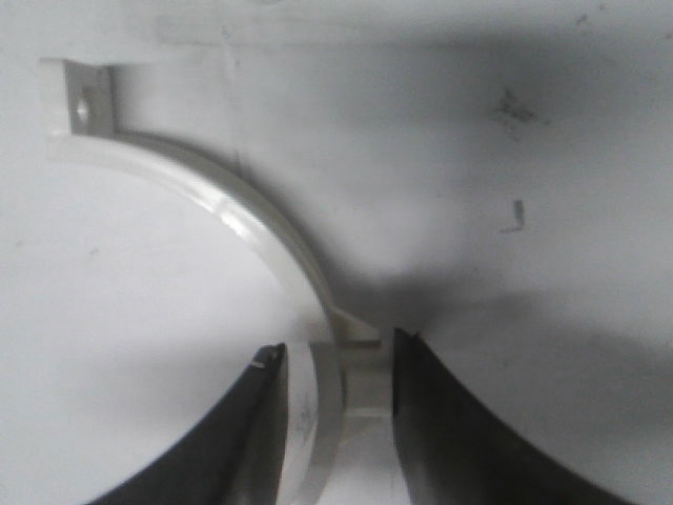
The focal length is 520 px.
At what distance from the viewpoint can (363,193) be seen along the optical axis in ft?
0.42

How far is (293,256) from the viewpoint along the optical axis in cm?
11.3

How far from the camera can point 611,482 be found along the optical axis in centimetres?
14.2

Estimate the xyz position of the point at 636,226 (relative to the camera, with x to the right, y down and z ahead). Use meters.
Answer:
(0.075, -0.003, 0.129)

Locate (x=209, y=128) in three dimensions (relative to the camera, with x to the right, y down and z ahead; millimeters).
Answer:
(-30, -27, 126)

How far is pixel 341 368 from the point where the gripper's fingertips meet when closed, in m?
0.004

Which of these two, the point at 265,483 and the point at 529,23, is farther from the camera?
the point at 529,23

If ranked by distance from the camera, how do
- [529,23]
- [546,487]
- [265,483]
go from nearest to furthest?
[546,487], [265,483], [529,23]

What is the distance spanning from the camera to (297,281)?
0.11 meters

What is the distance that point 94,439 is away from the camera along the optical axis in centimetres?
14.4

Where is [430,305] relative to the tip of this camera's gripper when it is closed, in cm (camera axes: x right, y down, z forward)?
(2.2, -1.5, 1.7)

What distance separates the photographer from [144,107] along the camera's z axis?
0.13 m

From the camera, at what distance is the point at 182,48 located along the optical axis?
123 millimetres

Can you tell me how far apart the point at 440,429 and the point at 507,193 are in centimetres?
6.9

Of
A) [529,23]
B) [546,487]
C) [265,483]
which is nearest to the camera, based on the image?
[546,487]

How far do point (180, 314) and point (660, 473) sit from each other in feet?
0.45

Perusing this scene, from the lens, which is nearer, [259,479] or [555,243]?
[259,479]

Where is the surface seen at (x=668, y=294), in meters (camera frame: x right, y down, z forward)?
(0.085, 0.014, 0.132)

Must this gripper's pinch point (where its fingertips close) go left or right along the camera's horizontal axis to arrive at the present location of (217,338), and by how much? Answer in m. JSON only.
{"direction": "left", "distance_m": 0.034}

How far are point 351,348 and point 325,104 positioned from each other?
0.192ft

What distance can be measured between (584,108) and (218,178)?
87 mm

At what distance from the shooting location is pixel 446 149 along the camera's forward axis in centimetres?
12.6

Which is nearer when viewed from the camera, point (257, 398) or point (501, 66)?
point (257, 398)

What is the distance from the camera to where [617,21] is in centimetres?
12.0

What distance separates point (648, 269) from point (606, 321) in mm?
16

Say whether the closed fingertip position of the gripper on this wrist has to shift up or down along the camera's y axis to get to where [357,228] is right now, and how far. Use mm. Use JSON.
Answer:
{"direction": "up", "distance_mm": 35}

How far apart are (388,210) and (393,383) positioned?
4.2cm
